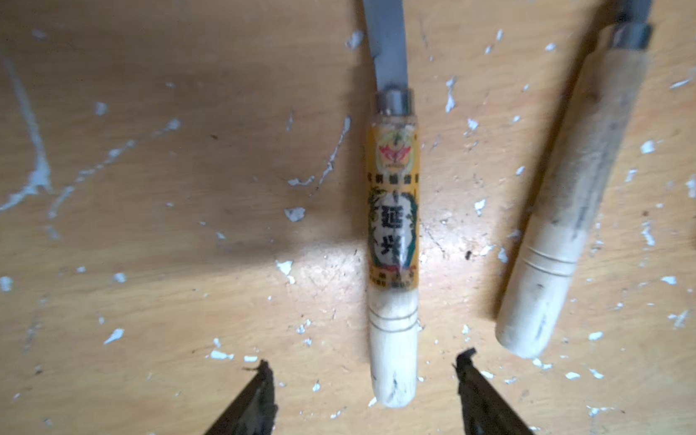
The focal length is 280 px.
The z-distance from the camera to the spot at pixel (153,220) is 12.4 cm.
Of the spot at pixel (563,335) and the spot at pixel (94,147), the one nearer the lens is the spot at pixel (94,147).
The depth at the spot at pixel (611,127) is 10.3 cm.
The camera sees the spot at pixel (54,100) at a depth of 10.8 cm.
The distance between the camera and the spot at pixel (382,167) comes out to 10.6 cm.
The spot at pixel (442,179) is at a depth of 12.6 cm.
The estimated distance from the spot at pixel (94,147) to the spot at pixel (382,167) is 11.2 cm.
